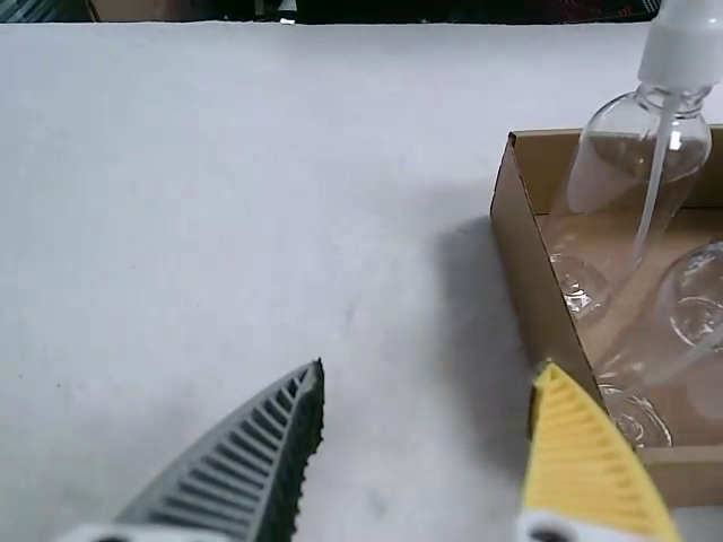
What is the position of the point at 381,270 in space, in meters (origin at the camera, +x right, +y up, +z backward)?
(0.010, 0.001, -0.280)

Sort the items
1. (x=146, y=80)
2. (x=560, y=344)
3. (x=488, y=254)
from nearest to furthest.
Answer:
(x=560, y=344)
(x=488, y=254)
(x=146, y=80)

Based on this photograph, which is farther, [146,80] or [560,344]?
[146,80]

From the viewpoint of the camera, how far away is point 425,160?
33.6 centimetres

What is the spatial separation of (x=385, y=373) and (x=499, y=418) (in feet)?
0.18

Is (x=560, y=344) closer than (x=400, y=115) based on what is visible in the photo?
Yes

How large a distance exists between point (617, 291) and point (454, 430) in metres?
0.11

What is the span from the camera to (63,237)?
300 mm

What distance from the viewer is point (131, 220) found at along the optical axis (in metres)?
0.31

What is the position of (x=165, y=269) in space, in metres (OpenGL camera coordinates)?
(-0.109, 0.002, -0.283)

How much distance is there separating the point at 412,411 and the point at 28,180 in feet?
0.94

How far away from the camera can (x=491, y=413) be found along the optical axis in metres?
0.23

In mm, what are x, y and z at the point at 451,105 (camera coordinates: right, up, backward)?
(65, 122, -372)

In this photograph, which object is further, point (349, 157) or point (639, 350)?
point (349, 157)

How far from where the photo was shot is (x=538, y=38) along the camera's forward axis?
0.43 m

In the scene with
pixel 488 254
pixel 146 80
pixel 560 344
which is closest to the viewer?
pixel 560 344

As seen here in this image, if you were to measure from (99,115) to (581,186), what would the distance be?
0.34 m

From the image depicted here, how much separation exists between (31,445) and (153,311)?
3.11 inches

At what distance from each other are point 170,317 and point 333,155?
0.496 ft

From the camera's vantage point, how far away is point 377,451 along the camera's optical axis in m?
0.22

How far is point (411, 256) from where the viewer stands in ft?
0.94

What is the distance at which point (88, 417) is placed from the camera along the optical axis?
0.23m

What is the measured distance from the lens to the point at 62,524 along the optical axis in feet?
0.67
